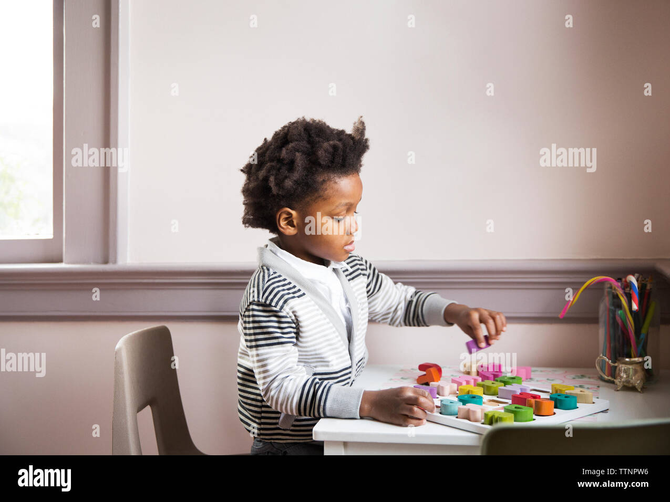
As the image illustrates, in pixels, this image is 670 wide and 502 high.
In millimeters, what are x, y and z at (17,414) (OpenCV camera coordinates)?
(-873, 449, 1583)

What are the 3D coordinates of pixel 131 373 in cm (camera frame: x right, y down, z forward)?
(-40, 24, 113)

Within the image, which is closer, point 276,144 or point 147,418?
point 276,144

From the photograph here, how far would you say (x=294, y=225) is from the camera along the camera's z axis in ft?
3.82

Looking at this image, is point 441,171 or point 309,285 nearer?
point 309,285

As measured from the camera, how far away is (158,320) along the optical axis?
1.51 metres

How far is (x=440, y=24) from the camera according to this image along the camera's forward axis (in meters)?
1.44

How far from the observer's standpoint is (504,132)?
1431 mm

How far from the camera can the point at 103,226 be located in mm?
1520

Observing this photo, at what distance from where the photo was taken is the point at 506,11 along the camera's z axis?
142cm

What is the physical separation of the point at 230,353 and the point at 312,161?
24.8 inches

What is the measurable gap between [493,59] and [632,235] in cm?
55

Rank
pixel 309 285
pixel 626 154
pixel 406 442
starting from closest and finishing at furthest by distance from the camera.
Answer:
pixel 406 442
pixel 309 285
pixel 626 154

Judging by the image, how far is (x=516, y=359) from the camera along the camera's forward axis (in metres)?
1.44

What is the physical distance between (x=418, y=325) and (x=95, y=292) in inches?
33.1

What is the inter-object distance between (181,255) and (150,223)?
0.39ft

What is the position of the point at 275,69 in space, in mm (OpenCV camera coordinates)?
(-153, -470, 1489)

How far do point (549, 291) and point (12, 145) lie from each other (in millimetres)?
1497

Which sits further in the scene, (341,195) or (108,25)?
(108,25)

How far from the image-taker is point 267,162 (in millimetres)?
1162

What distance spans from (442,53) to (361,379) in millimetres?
828

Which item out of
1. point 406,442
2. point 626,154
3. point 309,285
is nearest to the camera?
point 406,442

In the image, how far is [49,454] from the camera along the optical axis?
1.57m
